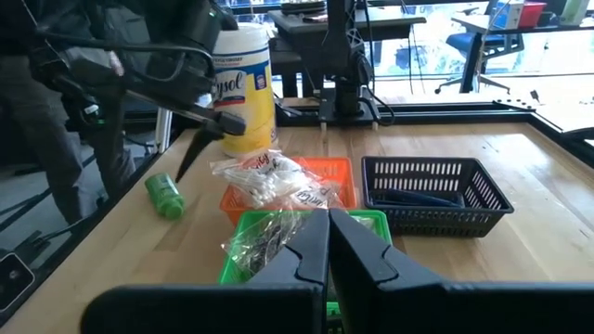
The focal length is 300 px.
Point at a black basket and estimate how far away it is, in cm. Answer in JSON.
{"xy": [452, 179], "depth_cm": 41.5}
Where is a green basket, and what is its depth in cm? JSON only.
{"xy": [251, 219], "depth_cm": 32.1}
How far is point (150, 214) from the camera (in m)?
0.422
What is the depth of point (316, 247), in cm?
7.3
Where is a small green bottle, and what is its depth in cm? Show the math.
Pixel: (165, 198)
Edges: (153, 203), (177, 190)
Apparent size = sqrt((177 - 153)**2 + (203 - 190)**2) = 27 px
Actual size ~ 3.6 cm
Depth = focal length * actual size / apparent size = 300 * 3.6 / 27 = 40.0 cm
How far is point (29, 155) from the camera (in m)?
2.145
